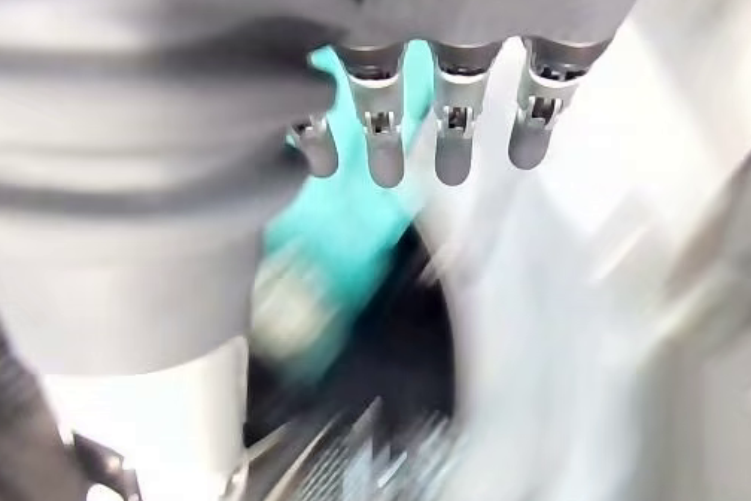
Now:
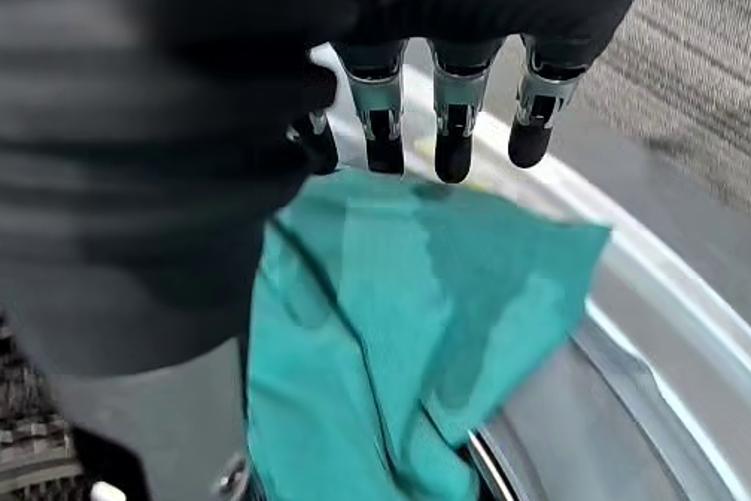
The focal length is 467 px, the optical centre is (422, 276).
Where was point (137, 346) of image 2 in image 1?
on the gripper
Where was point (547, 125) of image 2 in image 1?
on the gripper
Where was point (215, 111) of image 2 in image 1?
on the gripper
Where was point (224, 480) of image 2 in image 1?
on the gripper
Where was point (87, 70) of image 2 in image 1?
on the gripper
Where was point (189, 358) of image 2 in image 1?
on the gripper
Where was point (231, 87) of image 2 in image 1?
on the gripper
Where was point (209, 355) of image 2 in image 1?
on the gripper
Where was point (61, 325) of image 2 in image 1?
on the gripper
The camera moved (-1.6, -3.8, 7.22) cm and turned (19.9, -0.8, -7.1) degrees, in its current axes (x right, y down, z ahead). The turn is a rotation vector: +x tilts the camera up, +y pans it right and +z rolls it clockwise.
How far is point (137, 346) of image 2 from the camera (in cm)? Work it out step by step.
Match in image 1: it moves with the camera, so can't triangulate
Estimated depth: about 5.7 cm
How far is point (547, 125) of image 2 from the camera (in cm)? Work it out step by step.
Match in image 1: it moves with the camera, so can't triangulate
Estimated depth: about 15.2 cm
